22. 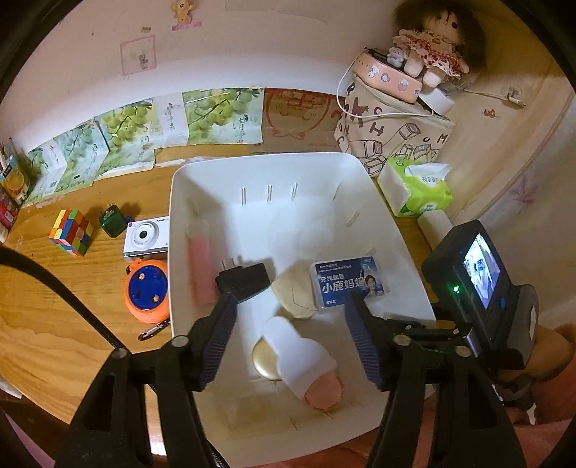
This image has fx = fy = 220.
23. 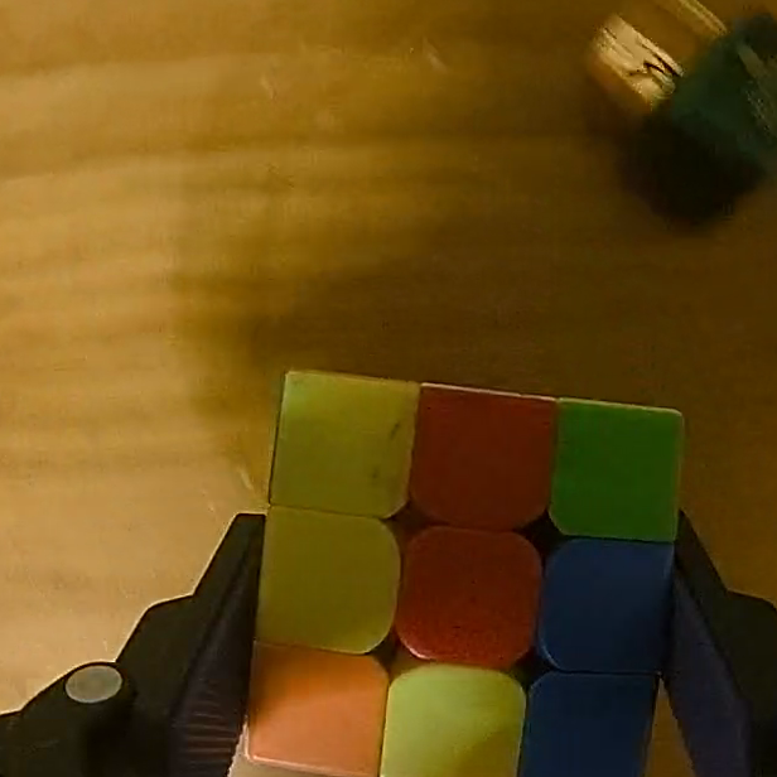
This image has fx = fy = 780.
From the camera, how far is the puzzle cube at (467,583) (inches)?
3.7 in
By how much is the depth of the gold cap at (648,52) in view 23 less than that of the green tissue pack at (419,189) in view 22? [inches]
7.1 in
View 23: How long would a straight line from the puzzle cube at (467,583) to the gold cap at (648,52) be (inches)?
4.1 in
